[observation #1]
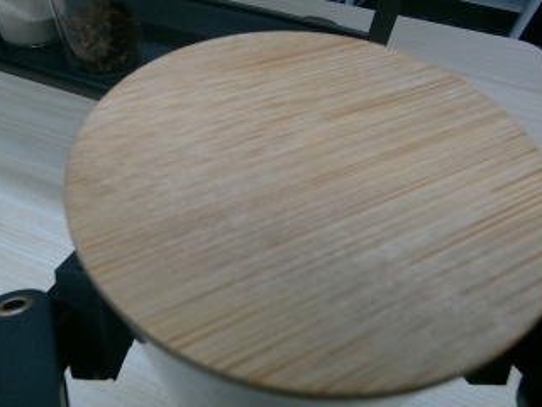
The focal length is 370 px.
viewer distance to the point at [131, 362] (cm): 16
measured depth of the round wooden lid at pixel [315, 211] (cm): 6
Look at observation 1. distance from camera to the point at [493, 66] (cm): 40
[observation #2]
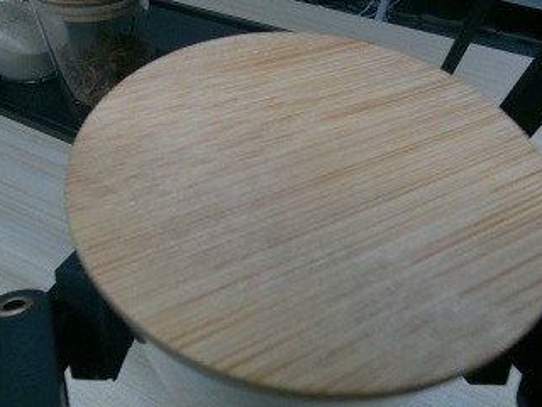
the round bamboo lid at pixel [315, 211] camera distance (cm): 6
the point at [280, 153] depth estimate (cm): 7
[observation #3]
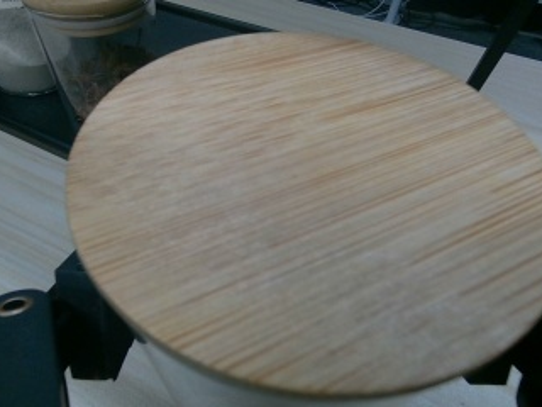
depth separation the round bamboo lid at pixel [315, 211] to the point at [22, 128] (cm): 16
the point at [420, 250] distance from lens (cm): 6
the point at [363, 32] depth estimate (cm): 39
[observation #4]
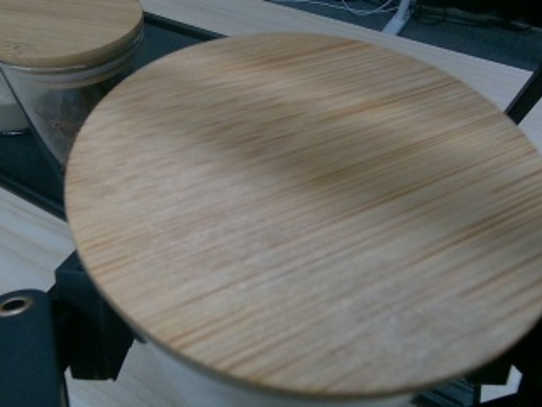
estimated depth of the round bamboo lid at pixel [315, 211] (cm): 6
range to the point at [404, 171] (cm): 7
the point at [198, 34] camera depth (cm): 30
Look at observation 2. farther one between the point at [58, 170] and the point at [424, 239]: point at [58, 170]
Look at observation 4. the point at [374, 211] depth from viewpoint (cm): 6
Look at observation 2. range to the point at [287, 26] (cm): 39
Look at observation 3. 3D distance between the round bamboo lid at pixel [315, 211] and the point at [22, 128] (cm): 24
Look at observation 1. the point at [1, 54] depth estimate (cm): 29
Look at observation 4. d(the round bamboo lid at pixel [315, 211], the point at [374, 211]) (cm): 1
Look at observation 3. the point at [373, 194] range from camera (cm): 7
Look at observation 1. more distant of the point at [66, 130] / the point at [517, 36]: point at [517, 36]
